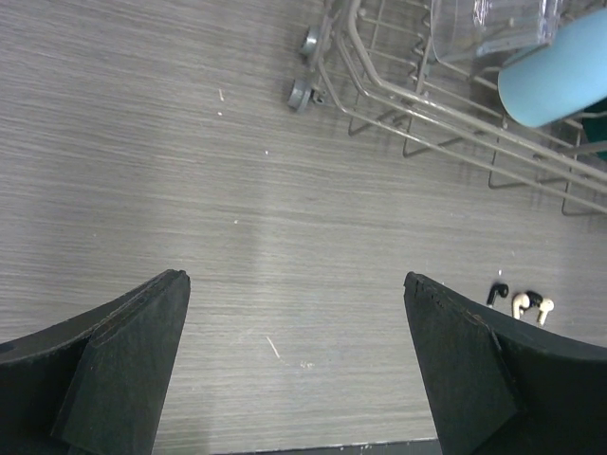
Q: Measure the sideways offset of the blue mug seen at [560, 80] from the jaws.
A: Estimate: 23.8 centimetres to the right.
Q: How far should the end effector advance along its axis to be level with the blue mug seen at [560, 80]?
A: Looks like 23.5 centimetres.
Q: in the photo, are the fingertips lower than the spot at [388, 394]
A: No.
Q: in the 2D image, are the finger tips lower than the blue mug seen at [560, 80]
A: Yes.
